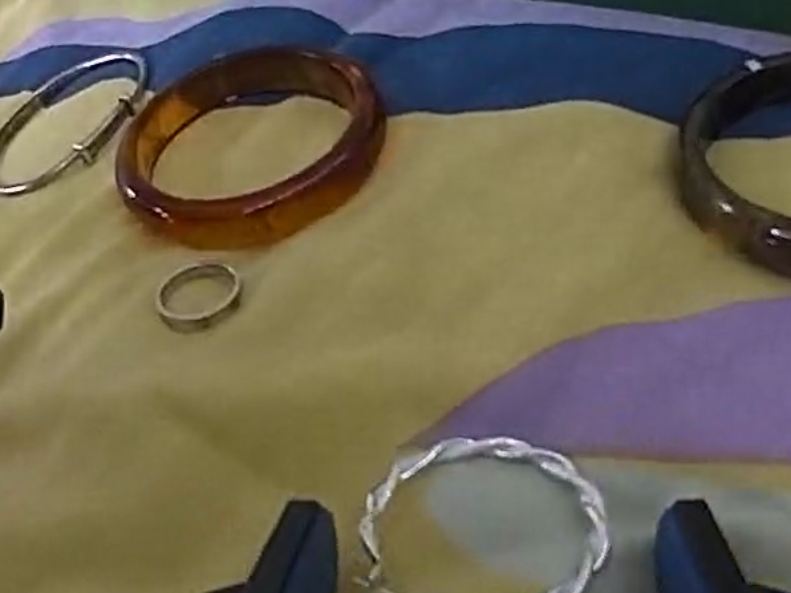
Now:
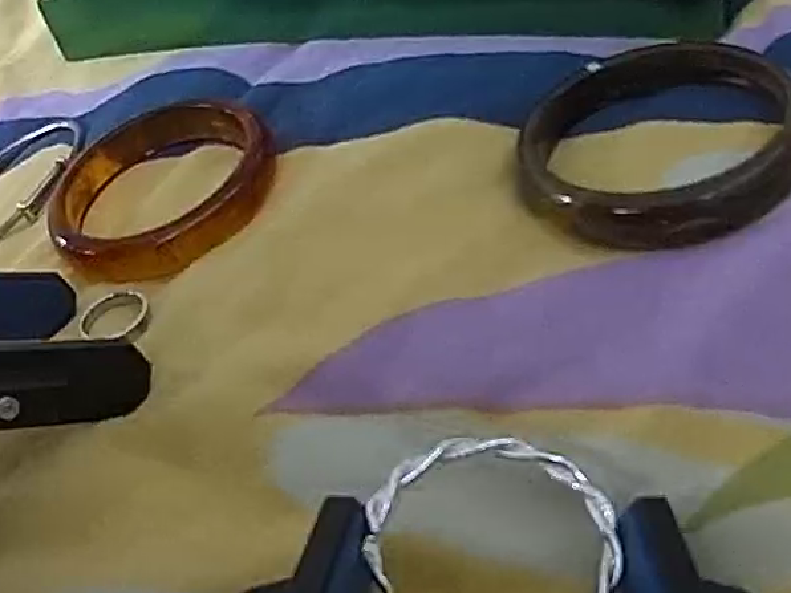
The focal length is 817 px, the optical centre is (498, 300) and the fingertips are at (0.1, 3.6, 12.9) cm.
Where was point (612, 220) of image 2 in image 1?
out of view
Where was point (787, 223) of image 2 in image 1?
out of view
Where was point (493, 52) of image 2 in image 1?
[626, 30]
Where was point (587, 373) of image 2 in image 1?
[785, 423]
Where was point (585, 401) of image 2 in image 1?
[786, 455]
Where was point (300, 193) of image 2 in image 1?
[425, 168]
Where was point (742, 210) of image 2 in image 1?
out of view
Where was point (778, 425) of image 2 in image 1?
out of view
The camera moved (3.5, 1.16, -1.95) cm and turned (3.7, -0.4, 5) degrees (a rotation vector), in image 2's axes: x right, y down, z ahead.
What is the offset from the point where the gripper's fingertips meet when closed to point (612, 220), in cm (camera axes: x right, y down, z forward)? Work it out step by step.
Match in image 1: out of view, so can't triangulate
Depth ~ 17.3 cm
Right of the camera = (x - centre x) * depth / focal length = (612 - 498) * 17.3 / 817 = 2.4 cm
Down from the camera = (y - centre y) * depth / focal length = (220 - 300) * 17.3 / 817 = -1.7 cm
Offset = (right, down, depth) - fingertips = (2.4, -1.7, 17.3) - (0.1, 3.6, 12.9) = (2.3, -5.3, 4.4) cm
Is that point where the fingertips would close? no
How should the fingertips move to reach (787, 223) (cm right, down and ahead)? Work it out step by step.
Match in image 1: out of view, so can't triangulate
Depth ~ 16.0 cm
Right of the camera ~ 5.9 cm
Down from the camera ~ -1.6 cm
Offset = (right, down, depth) - fingertips = (5.9, -1.6, 16.0) - (0.1, 3.6, 12.9) = (5.8, -5.2, 3.1) cm
Is that point where the fingertips would close? no
